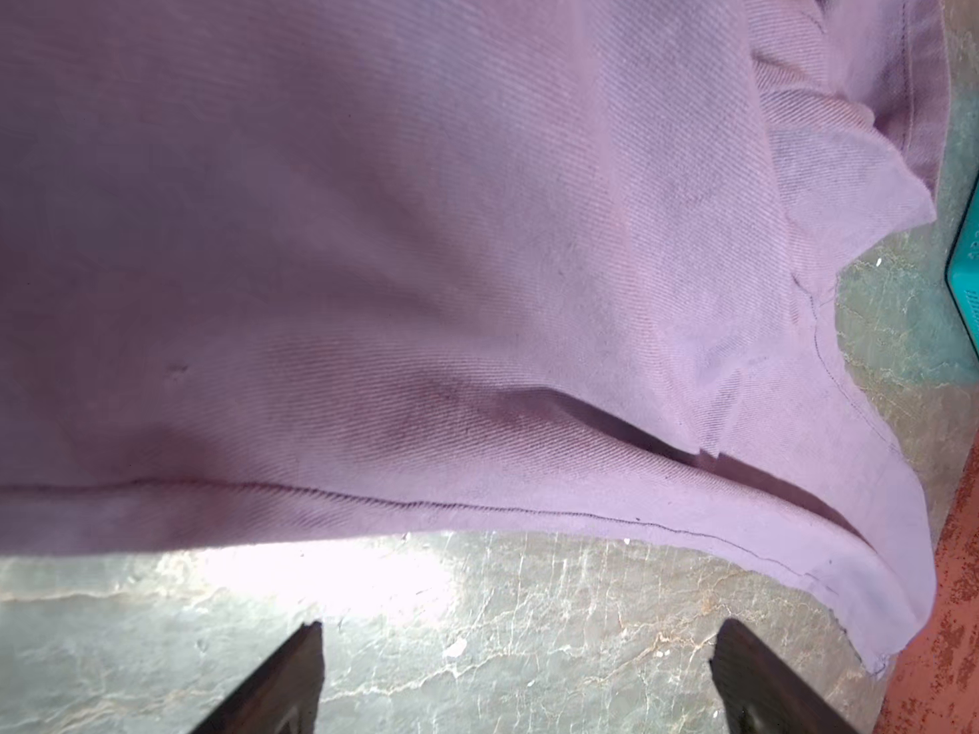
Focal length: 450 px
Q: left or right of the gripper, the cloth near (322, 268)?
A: left
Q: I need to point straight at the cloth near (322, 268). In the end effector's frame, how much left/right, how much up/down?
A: 2.2 in to the left and 2.3 in up
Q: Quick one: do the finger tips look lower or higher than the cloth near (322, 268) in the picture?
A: lower
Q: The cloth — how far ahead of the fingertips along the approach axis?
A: approx. 2.6 in
